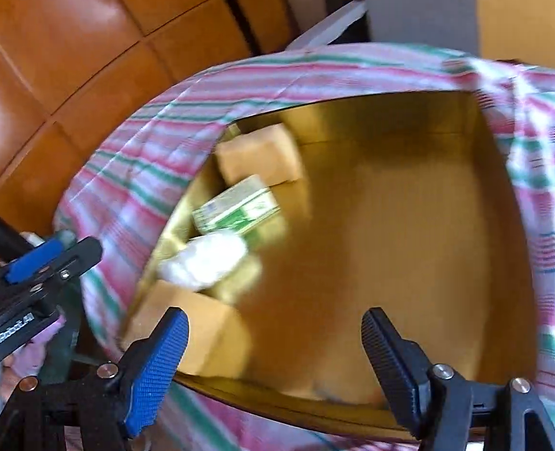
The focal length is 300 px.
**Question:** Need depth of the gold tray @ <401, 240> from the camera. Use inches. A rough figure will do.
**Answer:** Roughly 9 in.

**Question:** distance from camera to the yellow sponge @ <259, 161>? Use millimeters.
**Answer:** 292 mm from the camera.

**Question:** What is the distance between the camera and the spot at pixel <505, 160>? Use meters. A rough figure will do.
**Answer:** Roughly 0.16 m.

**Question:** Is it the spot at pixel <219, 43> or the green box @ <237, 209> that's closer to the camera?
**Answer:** Closer: the green box @ <237, 209>

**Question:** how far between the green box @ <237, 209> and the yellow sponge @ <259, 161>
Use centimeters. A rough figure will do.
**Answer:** I'd say 6 cm.

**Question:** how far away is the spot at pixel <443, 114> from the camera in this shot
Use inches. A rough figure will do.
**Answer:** Looks like 10 in.

